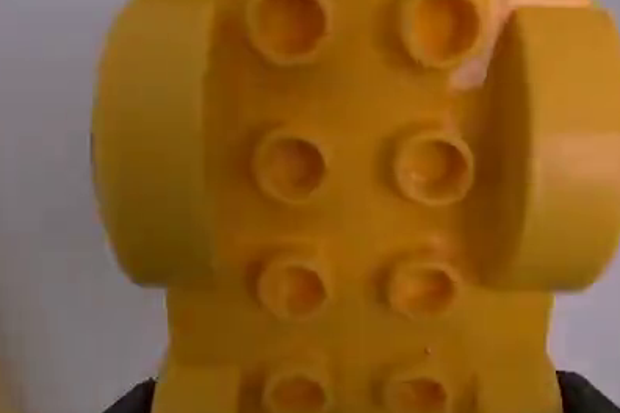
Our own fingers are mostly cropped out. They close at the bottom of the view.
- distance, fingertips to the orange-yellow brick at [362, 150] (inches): 2
